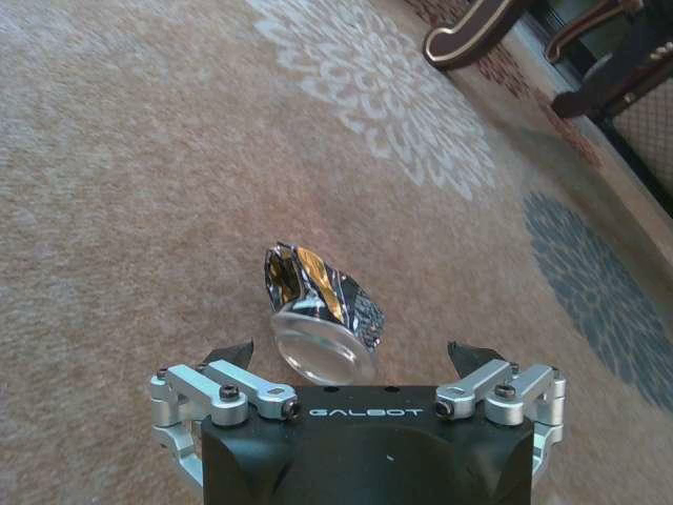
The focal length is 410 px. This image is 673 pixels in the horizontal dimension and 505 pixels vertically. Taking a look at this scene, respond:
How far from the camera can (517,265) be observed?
50.6 centimetres

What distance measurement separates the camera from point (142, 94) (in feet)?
0.966

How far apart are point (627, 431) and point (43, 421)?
0.536 metres

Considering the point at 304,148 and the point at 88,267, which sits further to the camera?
the point at 304,148

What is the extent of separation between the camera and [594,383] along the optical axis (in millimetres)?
459

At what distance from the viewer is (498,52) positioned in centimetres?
118.9

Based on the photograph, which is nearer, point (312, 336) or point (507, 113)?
point (312, 336)

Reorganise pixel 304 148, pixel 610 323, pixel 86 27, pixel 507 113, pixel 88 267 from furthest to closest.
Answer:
pixel 507 113 > pixel 610 323 > pixel 304 148 > pixel 86 27 > pixel 88 267

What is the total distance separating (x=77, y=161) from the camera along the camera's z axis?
0.778ft

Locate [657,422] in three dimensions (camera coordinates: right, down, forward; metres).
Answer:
(0.400, 0.204, 0.499)

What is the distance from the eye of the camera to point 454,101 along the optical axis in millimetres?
706

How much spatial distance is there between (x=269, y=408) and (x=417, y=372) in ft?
0.675

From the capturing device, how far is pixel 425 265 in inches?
15.27

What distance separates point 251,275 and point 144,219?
72 mm

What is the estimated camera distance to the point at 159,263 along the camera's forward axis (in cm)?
23.4

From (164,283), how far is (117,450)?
0.087 meters

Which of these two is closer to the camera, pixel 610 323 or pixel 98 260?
pixel 98 260

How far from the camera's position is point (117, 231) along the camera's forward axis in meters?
0.229

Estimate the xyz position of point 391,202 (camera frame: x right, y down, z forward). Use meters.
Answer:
(0.061, -0.053, 0.414)

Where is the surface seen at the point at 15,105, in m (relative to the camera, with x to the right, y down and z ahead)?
(-0.180, -0.085, 0.232)

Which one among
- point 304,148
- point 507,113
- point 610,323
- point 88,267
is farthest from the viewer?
point 507,113

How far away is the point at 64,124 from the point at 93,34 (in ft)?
0.324

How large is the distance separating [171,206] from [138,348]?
95 millimetres
